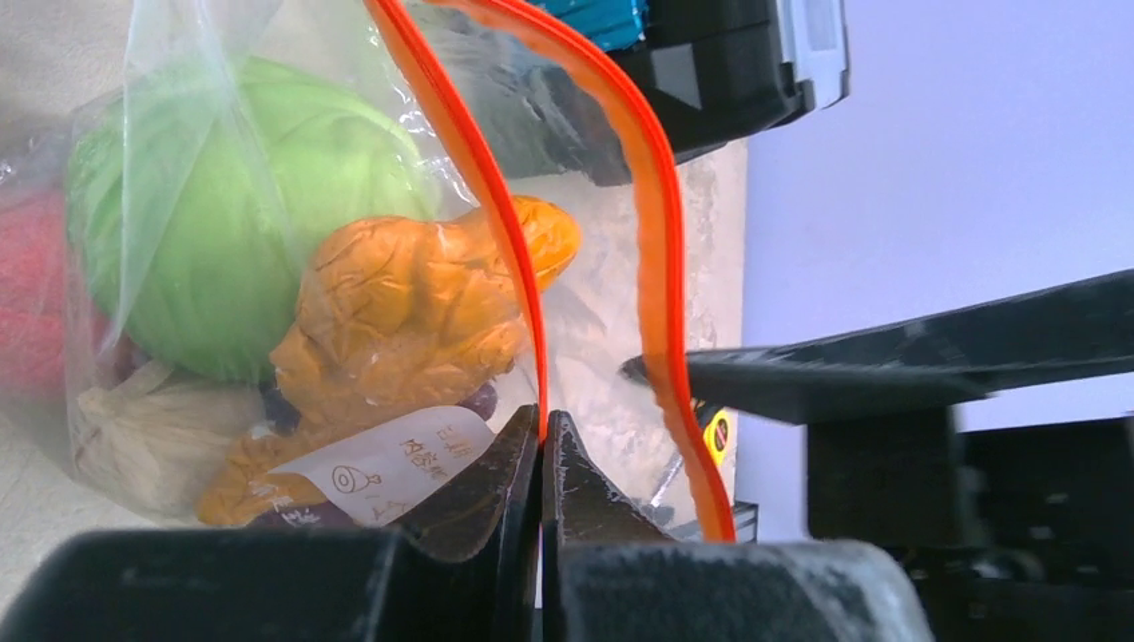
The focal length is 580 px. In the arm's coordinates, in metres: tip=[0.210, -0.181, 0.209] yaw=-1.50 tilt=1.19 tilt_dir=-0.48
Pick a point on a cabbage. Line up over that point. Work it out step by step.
Cabbage: pixel (230, 163)
Spot straight below the gripper: (219, 393)
Error right in the picture ≈ -0.047 m
Error up in the picture ≈ 0.071 m
Picture right, in the arm's axes = (cos(yaw), sin(yaw)) = (cos(-1.50), sin(-1.50)) = (0.071, -0.997)
Picture up, in the arm's axes = (-sin(yaw), cos(yaw)) = (0.997, 0.071)
Move = error right × picture right + error up × picture up = -0.047 × (0.071, -0.997) + 0.071 × (0.997, 0.071) = (0.067, 0.052) m
New position = tip + move = (0.210, -0.181) + (0.067, 0.052) = (0.277, -0.129) m
Length of the move = √(0.067² + 0.052²) = 0.085 m
Lined up before moving (within 0.02 m)? 0.085 ≥ 0.02, so no
